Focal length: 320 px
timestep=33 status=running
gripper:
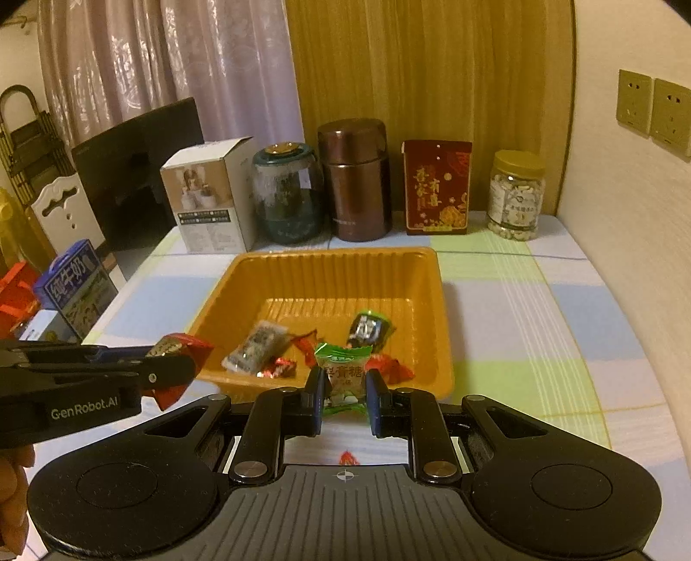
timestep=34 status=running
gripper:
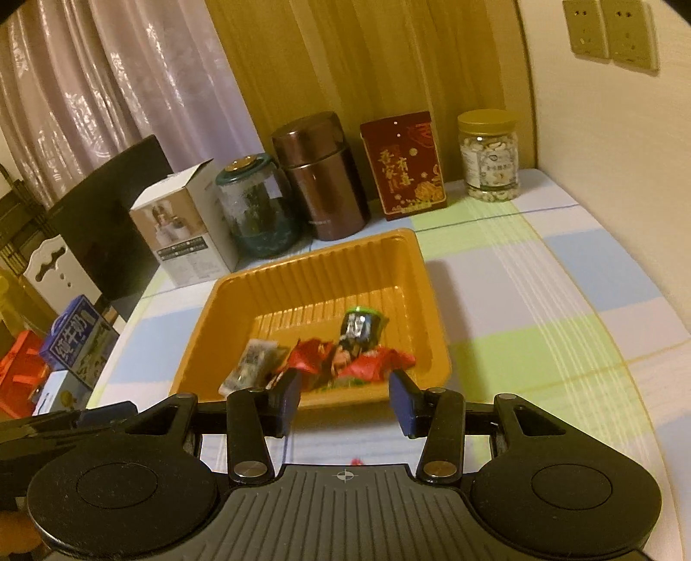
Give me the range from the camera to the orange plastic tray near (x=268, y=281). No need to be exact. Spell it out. Forty-one centimetres.
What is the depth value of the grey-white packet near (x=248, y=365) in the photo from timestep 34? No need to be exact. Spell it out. Thirty-five centimetres.
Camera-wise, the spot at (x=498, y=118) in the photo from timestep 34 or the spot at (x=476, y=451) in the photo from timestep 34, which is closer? The spot at (x=476, y=451) in the photo from timestep 34.
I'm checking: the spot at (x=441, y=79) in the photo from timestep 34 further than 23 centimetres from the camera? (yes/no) Yes.
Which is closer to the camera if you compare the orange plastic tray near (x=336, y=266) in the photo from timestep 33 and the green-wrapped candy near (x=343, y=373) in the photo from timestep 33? The green-wrapped candy.
